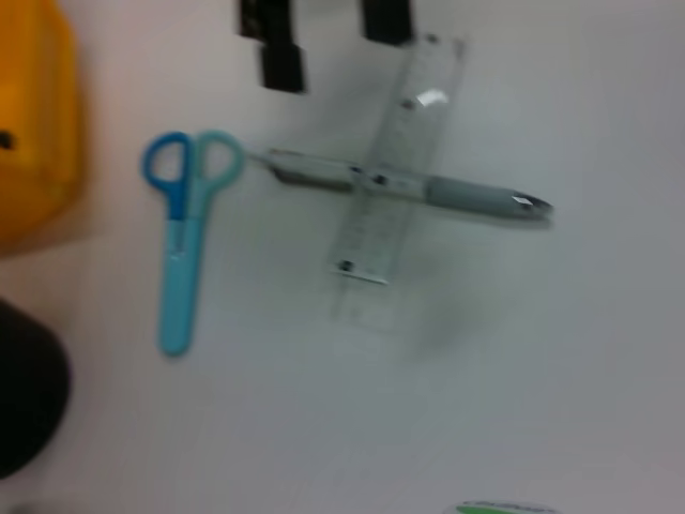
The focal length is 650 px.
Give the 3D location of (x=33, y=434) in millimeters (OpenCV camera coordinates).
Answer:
(-128, 74, 279)

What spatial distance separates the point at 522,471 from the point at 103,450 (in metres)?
0.175

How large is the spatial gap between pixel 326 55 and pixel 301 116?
4.2 cm

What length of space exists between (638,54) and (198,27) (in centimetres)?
24.2

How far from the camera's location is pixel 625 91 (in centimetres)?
31.2

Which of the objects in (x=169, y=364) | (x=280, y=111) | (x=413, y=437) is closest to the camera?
(x=413, y=437)

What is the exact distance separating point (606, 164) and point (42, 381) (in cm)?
26.6

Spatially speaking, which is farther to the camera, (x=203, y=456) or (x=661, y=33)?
(x=661, y=33)

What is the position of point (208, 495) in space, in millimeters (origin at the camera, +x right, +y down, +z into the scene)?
(-52, 96, 266)

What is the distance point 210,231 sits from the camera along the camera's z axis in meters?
0.323

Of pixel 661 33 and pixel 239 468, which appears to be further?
pixel 661 33

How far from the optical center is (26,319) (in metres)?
0.300

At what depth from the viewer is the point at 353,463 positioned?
26.0cm

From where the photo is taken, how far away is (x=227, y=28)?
38.5cm

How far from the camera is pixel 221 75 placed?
1.212 feet

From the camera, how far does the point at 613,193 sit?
0.290 m

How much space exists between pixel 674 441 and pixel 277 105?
24.2 cm

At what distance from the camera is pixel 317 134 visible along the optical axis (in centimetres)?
33.7

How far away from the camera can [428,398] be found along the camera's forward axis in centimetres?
26.6

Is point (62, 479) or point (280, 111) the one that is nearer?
point (62, 479)

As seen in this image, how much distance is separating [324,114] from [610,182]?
14.4cm

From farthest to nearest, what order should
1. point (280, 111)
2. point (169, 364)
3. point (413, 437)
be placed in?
point (280, 111)
point (169, 364)
point (413, 437)

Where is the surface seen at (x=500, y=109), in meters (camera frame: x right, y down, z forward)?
(0.081, -0.074, 0.322)
